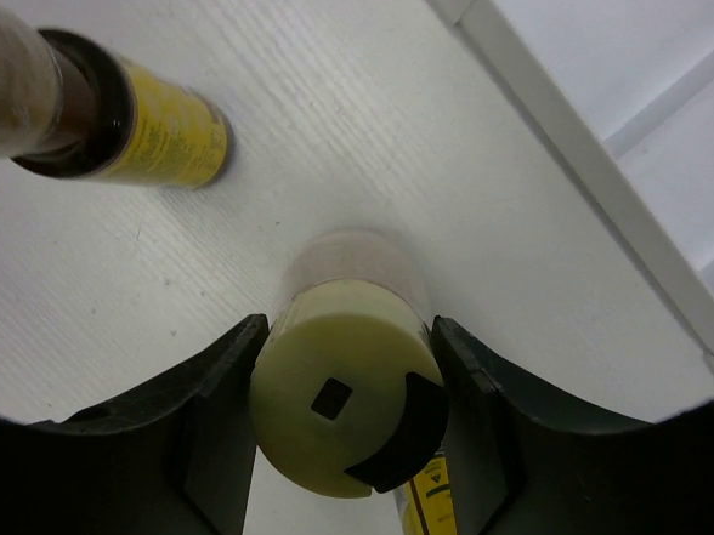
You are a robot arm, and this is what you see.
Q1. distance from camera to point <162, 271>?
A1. Somewhere near 8.8 inches.

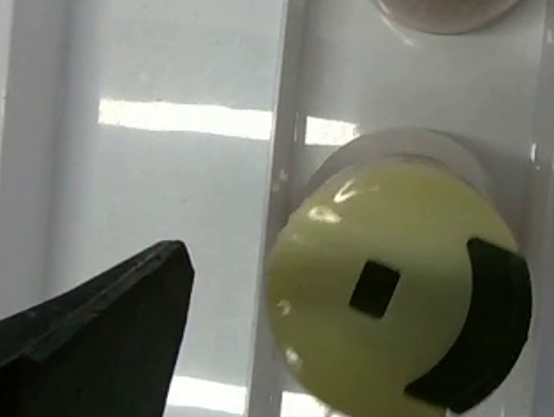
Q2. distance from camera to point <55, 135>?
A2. Somewhere near 9.5 inches.

